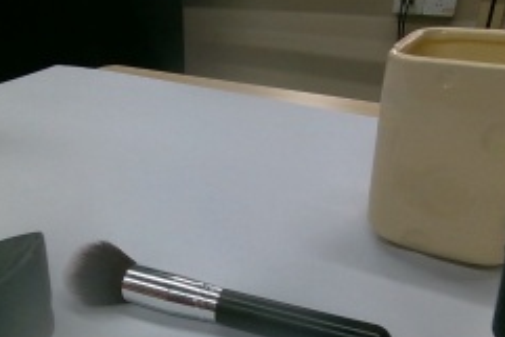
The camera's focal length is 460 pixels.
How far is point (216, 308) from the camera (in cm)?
21.4
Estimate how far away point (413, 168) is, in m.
0.233
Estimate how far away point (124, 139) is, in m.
0.425
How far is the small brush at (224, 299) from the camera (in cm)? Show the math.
Physical span ≈ 15.4 cm
Edges: (73, 267), (388, 335)
Span in the image = √((388 - 73)² + (335 - 267)²) = 322 px
Depth = focal length × physical span / span in the image = 460 × 15.4 / 322 = 22.0 cm
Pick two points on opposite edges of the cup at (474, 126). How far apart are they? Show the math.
Physical span ≈ 13.0 cm
Edges: (450, 258), (492, 29)
Span in the image = √((492 - 450)² + (258 - 29)²) = 233 px
